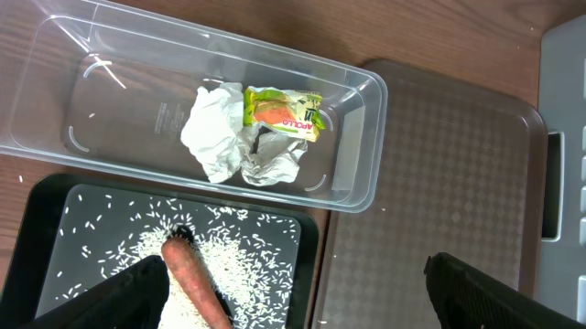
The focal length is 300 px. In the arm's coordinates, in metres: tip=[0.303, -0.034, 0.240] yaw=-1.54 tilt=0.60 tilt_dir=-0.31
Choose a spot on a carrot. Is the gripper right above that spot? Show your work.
Carrot: at (184, 264)
Where the gripper would land: (243, 217)
Error right in the picture ≈ -0.058 m
Error up in the picture ≈ -0.043 m
Picture right, in the arm's axes = (cos(yaw), sin(yaw)) = (cos(-1.54), sin(-1.54)) = (0.031, -1.000)
Picture up, in the arm's axes = (-sin(yaw), cos(yaw)) = (1.000, 0.031)
Move = error right × picture right + error up × picture up = -0.058 × (0.031, -1.000) + (-0.043) × (1.000, 0.031) = (-0.045, 0.057) m
Goal = tip + move = (0.303, -0.034) + (-0.045, 0.057) = (0.258, 0.023) m
Distance to move = √((-0.045)² + 0.057²) = 0.073 m
Lined up (within 0.02 m)? 0.073 ≥ 0.02, so no
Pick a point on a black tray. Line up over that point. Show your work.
Black tray: at (39, 228)
Where the gripper would land: (243, 217)
Error right in the picture ≈ -0.195 m
Error up in the picture ≈ -0.008 m
Picture right, in the arm's axes = (cos(yaw), sin(yaw)) = (cos(-1.54), sin(-1.54)) = (0.031, -1.000)
Picture up, in the arm's axes = (-sin(yaw), cos(yaw)) = (1.000, 0.031)
Move = error right × picture right + error up × picture up = -0.195 × (0.031, -1.000) + (-0.008) × (1.000, 0.031) = (-0.014, 0.195) m
Goal = tip + move = (0.303, -0.034) + (-0.014, 0.195) = (0.289, 0.161) m
Distance to move = √((-0.014)² + 0.195²) = 0.196 m
Already lined up (within 0.02 m)? 0.196 ≥ 0.02, so no
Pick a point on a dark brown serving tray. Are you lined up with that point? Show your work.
Dark brown serving tray: at (456, 206)
Where the gripper would land: (243, 217)
Error right in the picture ≈ 0.278 m
Error up in the picture ≈ 0.013 m
Picture right, in the arm's axes = (cos(yaw), sin(yaw)) = (cos(-1.54), sin(-1.54)) = (0.031, -1.000)
Picture up, in the arm's axes = (-sin(yaw), cos(yaw)) = (1.000, 0.031)
Move = error right × picture right + error up × picture up = 0.278 × (0.031, -1.000) + 0.013 × (1.000, 0.031) = (0.022, -0.278) m
Goal = tip + move = (0.303, -0.034) + (0.022, -0.278) = (0.325, -0.312) m
Distance to move = √(0.022² + (-0.278)²) = 0.279 m
Lined up (within 0.02 m)? 0.279 ≥ 0.02, so no
